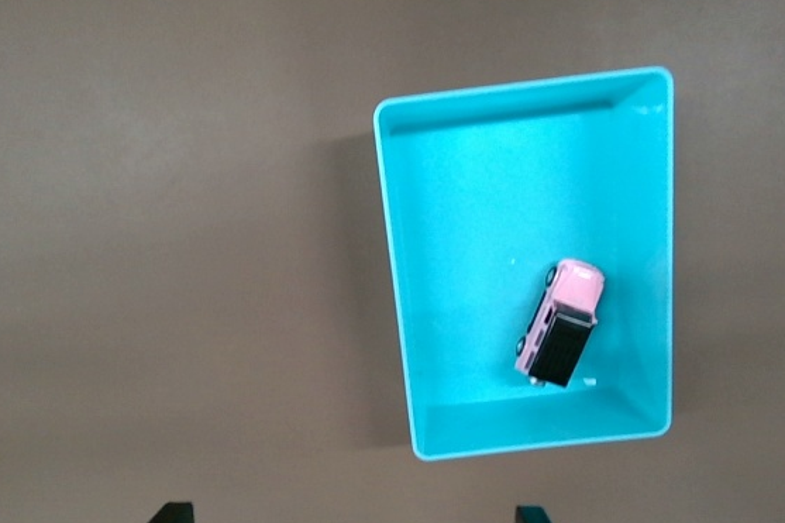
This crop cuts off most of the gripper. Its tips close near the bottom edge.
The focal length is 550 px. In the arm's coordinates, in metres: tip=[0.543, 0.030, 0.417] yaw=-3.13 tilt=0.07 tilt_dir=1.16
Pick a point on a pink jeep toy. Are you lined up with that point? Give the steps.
Pink jeep toy: at (548, 351)
Going straight down, the gripper lands at: (393, 311)
Offset right in the picture ≈ 0.139 m
Offset up in the picture ≈ -0.028 m
Picture right, in the arm's axes = (cos(yaw), sin(yaw)) = (cos(-3.13), sin(-3.13)) = (-1.000, -0.012)
Picture up, in the arm's axes = (-sin(yaw), cos(yaw)) = (0.012, -1.000)
Move = offset right * picture right + offset up * picture up = 0.139 * (-1.000, -0.012) + (-0.028) * (0.012, -1.000) = (-0.139, 0.026) m
Target = tip + move = (0.543, 0.030) + (-0.139, 0.026) = (0.404, 0.056) m
Distance to move = sqrt((-0.139)^2 + 0.026^2) = 0.141 m
Lined up (within 0.02 m)? 0.141 >= 0.02, so no
